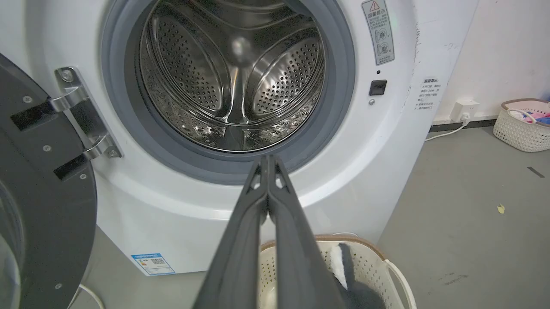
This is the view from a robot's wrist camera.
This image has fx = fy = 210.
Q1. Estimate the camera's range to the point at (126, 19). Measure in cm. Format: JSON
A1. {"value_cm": 22.6}

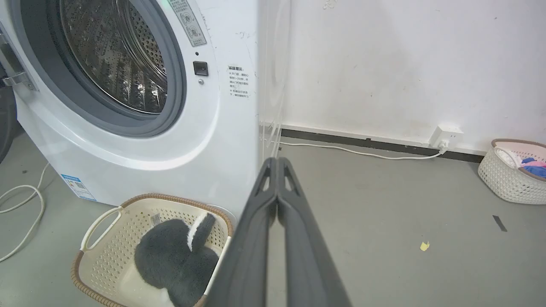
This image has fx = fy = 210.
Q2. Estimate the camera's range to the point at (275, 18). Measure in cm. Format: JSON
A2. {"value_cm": 37.5}

